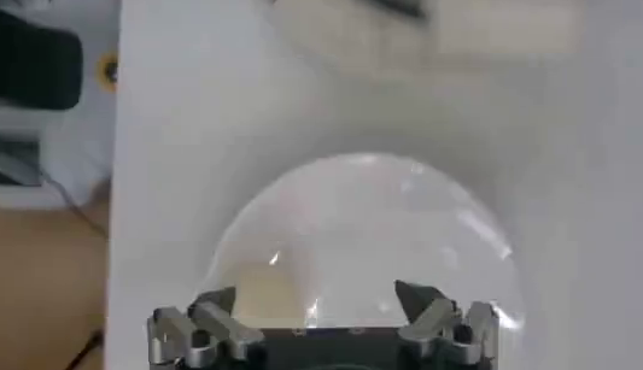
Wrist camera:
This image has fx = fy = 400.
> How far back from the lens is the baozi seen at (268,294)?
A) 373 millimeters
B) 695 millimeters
A) 373 millimeters
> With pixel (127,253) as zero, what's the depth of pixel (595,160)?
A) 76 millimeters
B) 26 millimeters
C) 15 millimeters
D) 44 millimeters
A) 76 millimeters
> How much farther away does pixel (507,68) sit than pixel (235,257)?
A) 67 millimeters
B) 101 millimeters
A) 67 millimeters
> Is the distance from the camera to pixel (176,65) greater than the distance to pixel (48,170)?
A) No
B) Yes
A) No
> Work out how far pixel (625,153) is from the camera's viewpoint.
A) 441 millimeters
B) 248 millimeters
A) 441 millimeters
